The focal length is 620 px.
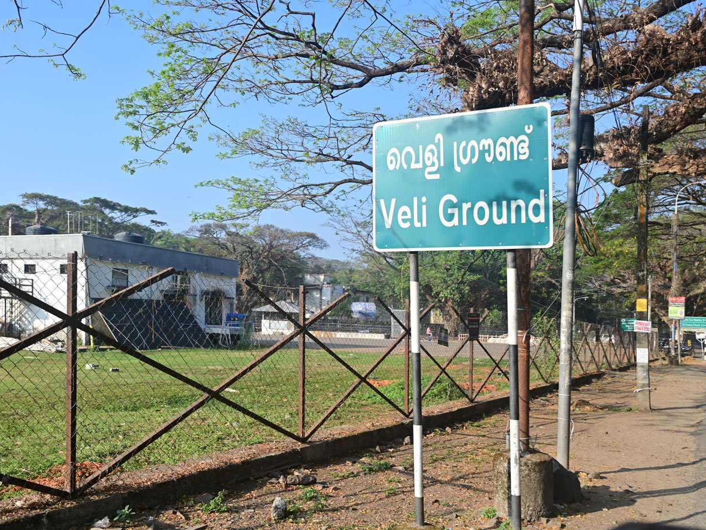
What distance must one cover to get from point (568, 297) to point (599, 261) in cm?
2413

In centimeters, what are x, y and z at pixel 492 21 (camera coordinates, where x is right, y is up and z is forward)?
(282, 490, 1244)

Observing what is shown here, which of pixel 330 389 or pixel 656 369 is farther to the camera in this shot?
pixel 656 369

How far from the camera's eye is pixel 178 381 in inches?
507

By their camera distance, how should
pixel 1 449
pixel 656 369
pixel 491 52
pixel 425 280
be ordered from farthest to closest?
pixel 425 280 > pixel 656 369 > pixel 491 52 > pixel 1 449

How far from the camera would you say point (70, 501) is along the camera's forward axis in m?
4.73

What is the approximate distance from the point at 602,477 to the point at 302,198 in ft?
29.8

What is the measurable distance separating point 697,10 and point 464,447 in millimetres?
7760

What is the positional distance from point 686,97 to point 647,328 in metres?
4.73

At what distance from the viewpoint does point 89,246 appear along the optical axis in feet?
86.7

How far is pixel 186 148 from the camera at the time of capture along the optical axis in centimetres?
920

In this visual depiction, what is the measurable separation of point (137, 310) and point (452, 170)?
171 inches

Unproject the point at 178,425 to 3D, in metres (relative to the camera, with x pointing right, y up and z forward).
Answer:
(-2.31, -2.13, 8.30)

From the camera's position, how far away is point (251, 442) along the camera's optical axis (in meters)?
7.54

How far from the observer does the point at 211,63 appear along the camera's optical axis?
9776 millimetres

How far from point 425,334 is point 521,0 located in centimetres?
1413

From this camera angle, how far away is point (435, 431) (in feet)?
31.3

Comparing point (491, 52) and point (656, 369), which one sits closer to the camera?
point (491, 52)

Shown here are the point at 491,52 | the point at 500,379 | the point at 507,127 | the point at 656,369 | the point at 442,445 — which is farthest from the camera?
the point at 656,369

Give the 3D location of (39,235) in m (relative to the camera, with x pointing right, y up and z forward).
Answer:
(-12.93, 1.20, 25.85)

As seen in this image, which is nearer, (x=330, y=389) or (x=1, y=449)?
(x=1, y=449)

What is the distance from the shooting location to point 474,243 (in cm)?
401

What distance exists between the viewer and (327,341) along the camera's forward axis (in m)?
13.1
